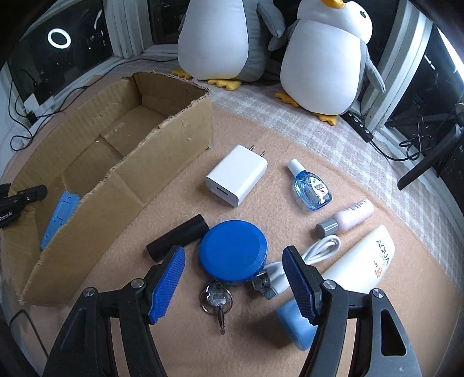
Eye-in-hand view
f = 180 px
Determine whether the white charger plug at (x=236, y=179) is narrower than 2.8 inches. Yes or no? yes
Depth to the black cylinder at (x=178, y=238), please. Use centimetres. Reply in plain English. From where the picture was taken, the black cylinder at (x=178, y=238) is about 12.9 centimetres away.
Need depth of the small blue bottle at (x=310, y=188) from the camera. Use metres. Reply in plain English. The camera is separated from the small blue bottle at (x=310, y=188) by 0.153 metres.
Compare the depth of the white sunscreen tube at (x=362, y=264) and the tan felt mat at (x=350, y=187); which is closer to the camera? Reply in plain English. Between the white sunscreen tube at (x=362, y=264) and the tan felt mat at (x=350, y=187), the one closer to the camera is the white sunscreen tube.
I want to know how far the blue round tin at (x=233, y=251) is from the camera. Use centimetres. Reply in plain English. The depth of the blue round tin at (x=233, y=251) is 12.4 centimetres.
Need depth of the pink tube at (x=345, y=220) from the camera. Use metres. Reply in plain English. Measured from the camera, the pink tube at (x=345, y=220) is 0.138 metres away.
